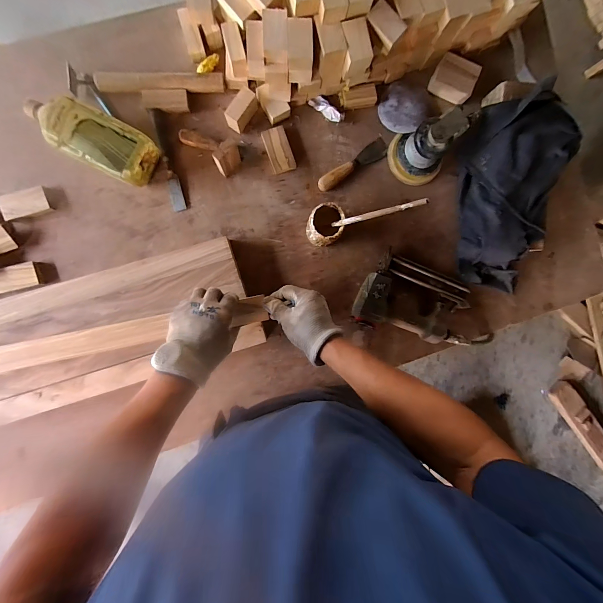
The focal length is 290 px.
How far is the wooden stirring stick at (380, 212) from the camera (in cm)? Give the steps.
Edges: (331, 226), (429, 200)
Actual size parallel to the image plane ≈ 16.8 cm
Apparent size = √((429 - 331)² + (226 - 200)²) = 101 px
Depth = focal length × actual size / apparent size = 290 × 16.8 / 101 = 48.2 cm
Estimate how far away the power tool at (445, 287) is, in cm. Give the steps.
Edges: (362, 282), (491, 340)
Actual size parallel to the image plane ≈ 29.5 cm
Apparent size = √((491 - 362)² + (340 - 282)²) = 141 px
Depth = focal length × actual size / apparent size = 290 × 29.5 / 141 = 60.7 cm
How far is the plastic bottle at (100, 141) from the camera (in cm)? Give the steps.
Edges: (24, 103), (156, 167)
Actual size parallel to the image plane ≈ 26.6 cm
Apparent size = √((156 - 24)² + (167 - 103)²) = 147 px
Depth = focal length × actual size / apparent size = 290 × 26.6 / 147 = 52.5 cm
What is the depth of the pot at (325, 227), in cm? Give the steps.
Edges: (326, 202), (326, 246)
Actual size parallel to the image plane ≈ 8.5 cm
Apparent size = 246 - 202 = 44 px
Depth = focal length × actual size / apparent size = 290 × 8.5 / 44 = 56.0 cm
